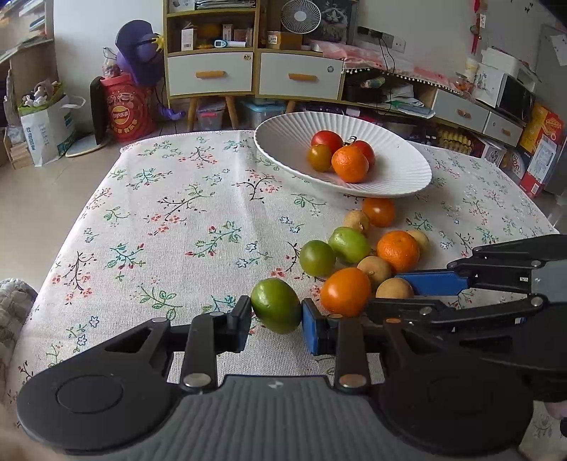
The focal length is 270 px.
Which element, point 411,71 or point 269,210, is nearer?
point 269,210

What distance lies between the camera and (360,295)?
156 millimetres

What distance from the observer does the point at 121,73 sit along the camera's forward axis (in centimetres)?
84.3

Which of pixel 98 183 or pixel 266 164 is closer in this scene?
pixel 266 164

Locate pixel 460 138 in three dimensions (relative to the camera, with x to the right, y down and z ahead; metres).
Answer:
(1.072, -0.603, 1.171)

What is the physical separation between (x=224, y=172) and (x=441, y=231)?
0.784 feet

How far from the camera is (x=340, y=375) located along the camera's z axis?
6.0cm

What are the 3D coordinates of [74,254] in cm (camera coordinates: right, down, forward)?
(-17.9, 1.0, 18.5)

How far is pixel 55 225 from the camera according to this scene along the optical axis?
0.648 m

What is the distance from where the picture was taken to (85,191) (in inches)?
30.28

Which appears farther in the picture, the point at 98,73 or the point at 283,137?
the point at 98,73

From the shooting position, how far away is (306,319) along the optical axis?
13.5cm

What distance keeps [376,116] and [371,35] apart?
468mm

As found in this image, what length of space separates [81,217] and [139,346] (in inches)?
8.93

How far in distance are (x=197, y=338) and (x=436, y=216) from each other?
26.8cm

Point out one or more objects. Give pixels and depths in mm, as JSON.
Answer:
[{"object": "green fruit", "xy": [276, 306], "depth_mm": 141}]

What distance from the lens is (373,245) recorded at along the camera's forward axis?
215 mm

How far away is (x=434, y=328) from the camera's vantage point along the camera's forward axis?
99 millimetres
